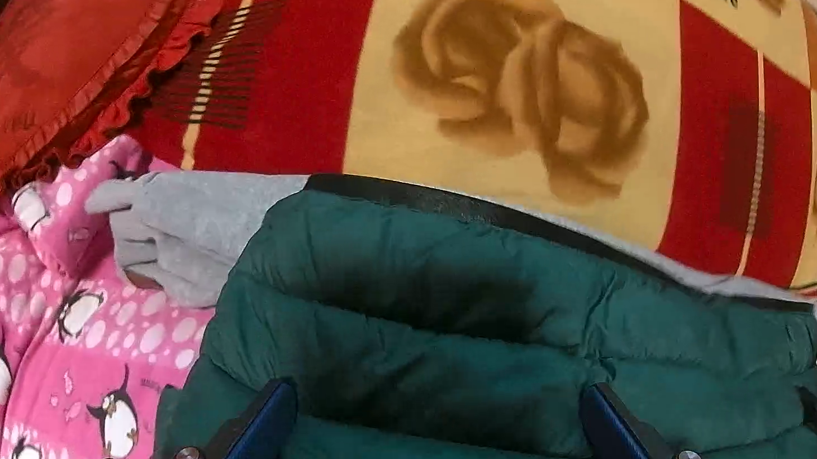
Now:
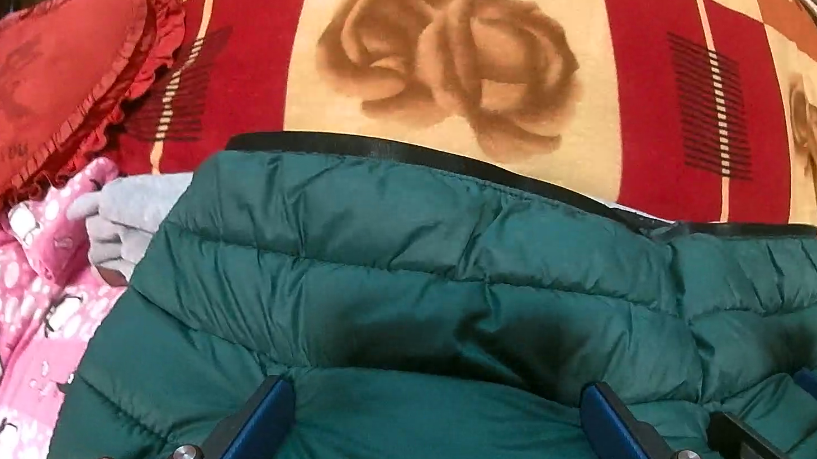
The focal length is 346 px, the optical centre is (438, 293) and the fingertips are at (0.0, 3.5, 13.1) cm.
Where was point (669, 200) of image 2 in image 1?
[699, 252]
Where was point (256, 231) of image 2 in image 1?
[366, 295]
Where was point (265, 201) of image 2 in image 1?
[377, 262]
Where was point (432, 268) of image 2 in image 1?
[559, 347]
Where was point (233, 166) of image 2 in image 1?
[329, 213]
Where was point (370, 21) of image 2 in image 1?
[454, 30]
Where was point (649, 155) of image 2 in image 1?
[692, 210]
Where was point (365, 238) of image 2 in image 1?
[501, 314]
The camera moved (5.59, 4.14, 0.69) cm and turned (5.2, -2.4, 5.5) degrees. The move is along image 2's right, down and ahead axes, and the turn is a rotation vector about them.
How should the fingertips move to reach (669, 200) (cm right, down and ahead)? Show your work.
Same point in image 1: (699, 252)
Lens distortion: large, but it has little effect on this depth
Corrected for the turn = (699, 252) rotated by (-5.2, 2.4, -5.5) degrees = (716, 257)
Shift in y = 257 - 200 = 57 px
Pixels from centre = 257 - 293 = -36 px
Depth = (focal length × move down - pixels from centre × move ahead) / shift = (346 × 4.14 - (-36) × 0.69) / 57 = (1432.44 - (-24.84)) / 57 = 1457.28 / 57 = 25.6 cm
Right of the camera ≈ 21.2 cm
Down from the camera ≈ -8.6 cm
From the fingertips = (right, down, depth) - fingertips = (21.2, -8.6, 25.6) - (0.0, 3.5, 13.1) = (21.2, -12.1, 12.5) cm
Between the fingers? no
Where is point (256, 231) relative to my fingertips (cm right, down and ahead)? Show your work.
Same point in image 1: (366, 295)
Lens distortion: too large to triangulate
Depth by eye ≈ 12.4 cm
Right of the camera ≈ -7.3 cm
Down from the camera ≈ -2.5 cm
From the fingertips = (right, down, depth) - fingertips = (-7.3, -2.5, 12.4) - (0.0, 3.5, 13.1) = (-7.3, -6.0, -0.7) cm
Between the fingers? no
